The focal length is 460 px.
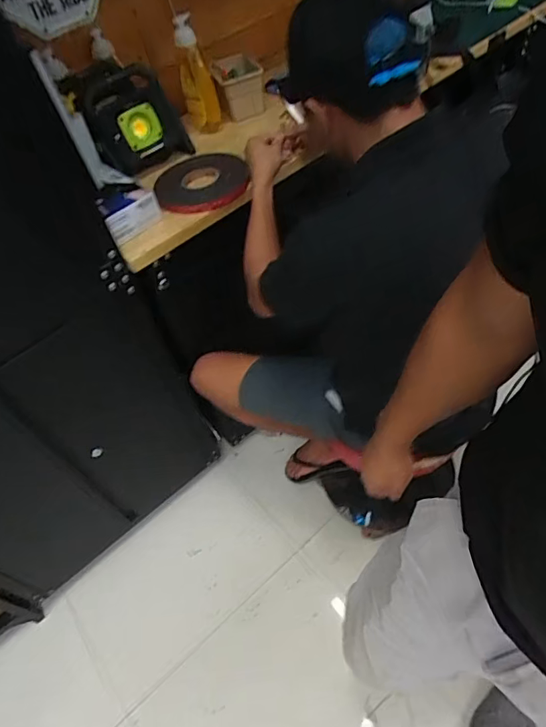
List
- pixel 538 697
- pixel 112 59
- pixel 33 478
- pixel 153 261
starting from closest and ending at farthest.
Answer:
pixel 538 697 → pixel 153 261 → pixel 33 478 → pixel 112 59

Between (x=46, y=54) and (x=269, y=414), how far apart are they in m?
0.996

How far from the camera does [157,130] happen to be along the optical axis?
1.068 m

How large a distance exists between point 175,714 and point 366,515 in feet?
2.140

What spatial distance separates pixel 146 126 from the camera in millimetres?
1057

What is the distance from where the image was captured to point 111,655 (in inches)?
46.36

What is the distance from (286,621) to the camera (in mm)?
1177

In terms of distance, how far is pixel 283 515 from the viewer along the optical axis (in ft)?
4.412

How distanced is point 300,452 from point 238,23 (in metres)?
1.200

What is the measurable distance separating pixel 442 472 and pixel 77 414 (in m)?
0.833

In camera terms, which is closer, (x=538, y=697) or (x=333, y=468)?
(x=538, y=697)

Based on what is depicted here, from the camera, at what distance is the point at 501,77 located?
48.87 inches

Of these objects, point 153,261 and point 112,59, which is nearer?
point 153,261

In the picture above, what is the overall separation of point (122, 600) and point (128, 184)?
1.059 m

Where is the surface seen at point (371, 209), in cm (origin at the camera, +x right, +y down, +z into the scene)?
(13.9, -21.5, 66.4)

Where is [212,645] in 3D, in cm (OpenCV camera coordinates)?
(-15.4, 71.5, 113.6)

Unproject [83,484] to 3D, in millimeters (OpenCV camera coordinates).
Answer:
(-470, 301, 1135)

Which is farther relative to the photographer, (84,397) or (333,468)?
(333,468)

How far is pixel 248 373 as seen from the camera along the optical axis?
1065 millimetres

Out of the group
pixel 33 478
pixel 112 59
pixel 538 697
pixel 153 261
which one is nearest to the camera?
pixel 538 697

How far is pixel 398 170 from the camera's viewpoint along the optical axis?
2.058ft

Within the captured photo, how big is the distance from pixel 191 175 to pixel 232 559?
1.010 m

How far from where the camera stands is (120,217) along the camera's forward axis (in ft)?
2.978
